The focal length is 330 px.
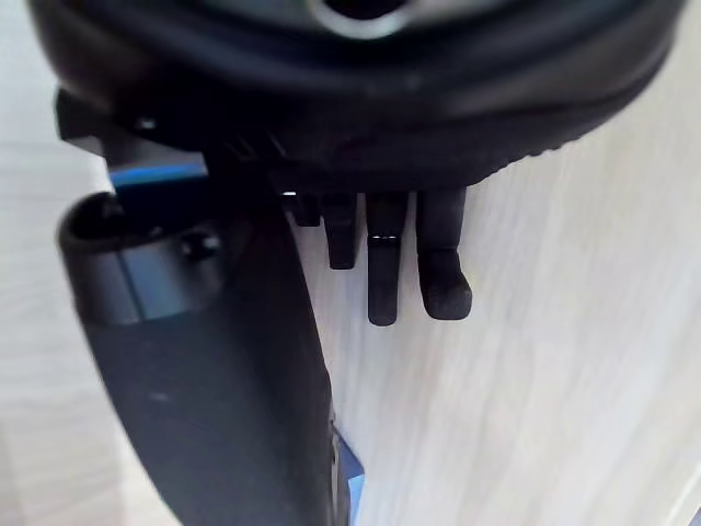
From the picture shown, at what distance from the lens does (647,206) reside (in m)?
0.09

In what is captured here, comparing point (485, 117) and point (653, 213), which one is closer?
point (485, 117)

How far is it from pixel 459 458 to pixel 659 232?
0.13m

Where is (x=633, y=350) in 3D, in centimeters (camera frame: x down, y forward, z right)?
(2.6, 10.2, 8.6)

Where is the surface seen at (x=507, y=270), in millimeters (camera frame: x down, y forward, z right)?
(1, 124, 56)

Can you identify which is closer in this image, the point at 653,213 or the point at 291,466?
the point at 291,466

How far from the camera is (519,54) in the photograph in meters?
0.05

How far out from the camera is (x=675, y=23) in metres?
0.08

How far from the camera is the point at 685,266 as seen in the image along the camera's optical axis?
0.09m

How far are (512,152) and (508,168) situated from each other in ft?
0.17

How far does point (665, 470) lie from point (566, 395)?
34 mm

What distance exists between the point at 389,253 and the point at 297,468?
9.3 centimetres

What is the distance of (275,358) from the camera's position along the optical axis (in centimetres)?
6.0

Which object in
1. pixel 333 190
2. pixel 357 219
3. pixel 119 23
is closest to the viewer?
pixel 119 23

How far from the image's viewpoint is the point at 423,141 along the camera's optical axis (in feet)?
0.20

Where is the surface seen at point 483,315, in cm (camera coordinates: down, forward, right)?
(2.0, 13.5, 5.1)

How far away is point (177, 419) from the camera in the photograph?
2.13 inches

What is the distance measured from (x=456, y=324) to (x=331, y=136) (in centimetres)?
11.1

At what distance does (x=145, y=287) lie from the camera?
1.85 inches

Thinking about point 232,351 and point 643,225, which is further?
point 643,225

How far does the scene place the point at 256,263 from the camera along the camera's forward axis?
5.5 centimetres

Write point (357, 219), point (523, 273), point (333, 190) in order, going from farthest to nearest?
point (357, 219) → point (523, 273) → point (333, 190)

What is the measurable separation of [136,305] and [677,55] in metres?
0.13
